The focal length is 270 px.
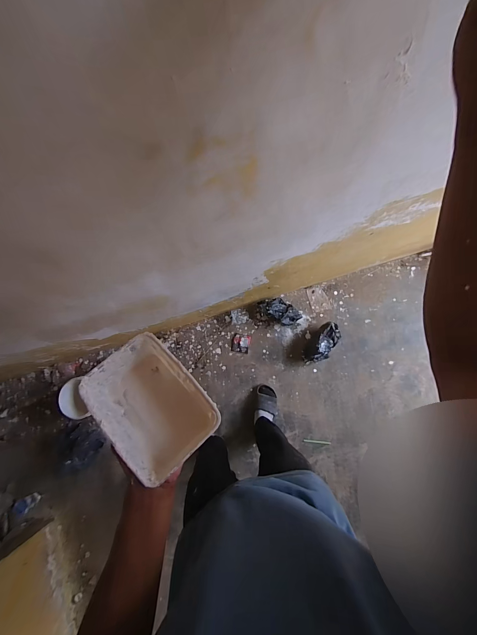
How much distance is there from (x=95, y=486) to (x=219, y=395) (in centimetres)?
75.5

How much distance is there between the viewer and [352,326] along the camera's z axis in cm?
134.0

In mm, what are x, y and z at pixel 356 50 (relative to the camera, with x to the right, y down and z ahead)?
(125, -284, 285)

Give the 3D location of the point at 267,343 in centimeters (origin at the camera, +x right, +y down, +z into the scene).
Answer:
(14.8, 13.2, 135.1)

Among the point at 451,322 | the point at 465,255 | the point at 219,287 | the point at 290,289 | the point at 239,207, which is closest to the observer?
the point at 465,255

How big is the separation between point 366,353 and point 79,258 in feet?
4.130

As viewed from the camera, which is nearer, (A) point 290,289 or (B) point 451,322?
(B) point 451,322

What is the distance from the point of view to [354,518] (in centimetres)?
118.6

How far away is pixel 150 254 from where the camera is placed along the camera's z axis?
63.2cm

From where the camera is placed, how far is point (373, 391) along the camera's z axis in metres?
1.284

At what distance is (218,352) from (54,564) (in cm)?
115.9

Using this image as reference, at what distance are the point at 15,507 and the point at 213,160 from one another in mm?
1698

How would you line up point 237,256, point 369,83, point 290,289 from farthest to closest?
point 290,289 > point 237,256 > point 369,83

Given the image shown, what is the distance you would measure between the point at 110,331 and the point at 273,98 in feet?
3.264

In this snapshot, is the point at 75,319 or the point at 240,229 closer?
the point at 240,229

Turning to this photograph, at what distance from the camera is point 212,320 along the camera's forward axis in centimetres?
138.5

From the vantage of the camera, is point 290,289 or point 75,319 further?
point 290,289

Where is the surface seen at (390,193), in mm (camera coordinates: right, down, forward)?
(361, -296, 637)

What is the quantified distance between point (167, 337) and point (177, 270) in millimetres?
701

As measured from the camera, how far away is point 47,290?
0.590 meters

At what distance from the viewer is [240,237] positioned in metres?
0.632

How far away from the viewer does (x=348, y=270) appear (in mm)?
1380

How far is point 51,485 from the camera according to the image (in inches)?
50.47
